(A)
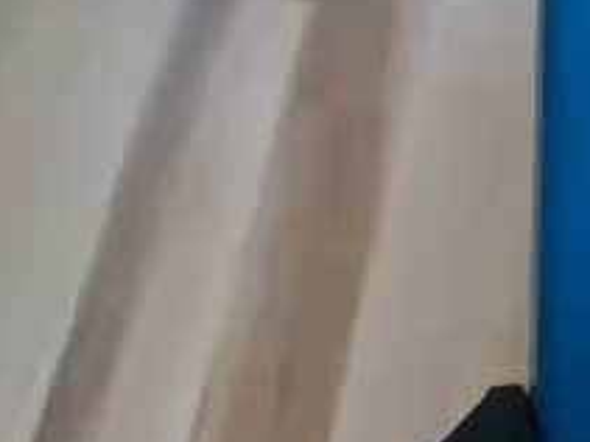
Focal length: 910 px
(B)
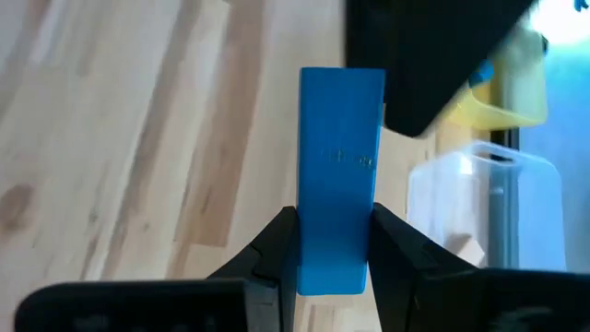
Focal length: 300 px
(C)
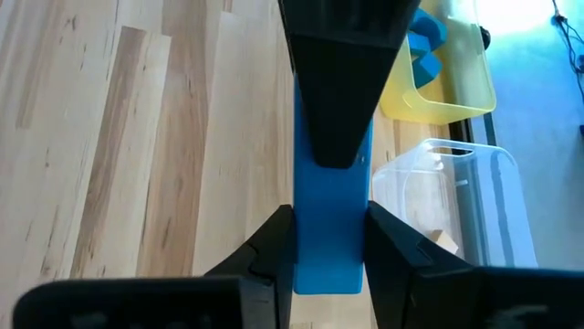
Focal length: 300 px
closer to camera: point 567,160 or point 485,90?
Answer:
Point 485,90
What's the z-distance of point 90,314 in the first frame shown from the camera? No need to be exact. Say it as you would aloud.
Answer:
Twelve inches
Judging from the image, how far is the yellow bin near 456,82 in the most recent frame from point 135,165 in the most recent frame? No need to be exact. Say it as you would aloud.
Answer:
Seventeen inches
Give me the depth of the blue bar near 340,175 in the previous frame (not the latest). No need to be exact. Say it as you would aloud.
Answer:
Four inches
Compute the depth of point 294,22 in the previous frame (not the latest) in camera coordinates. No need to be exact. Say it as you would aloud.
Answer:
Twelve inches
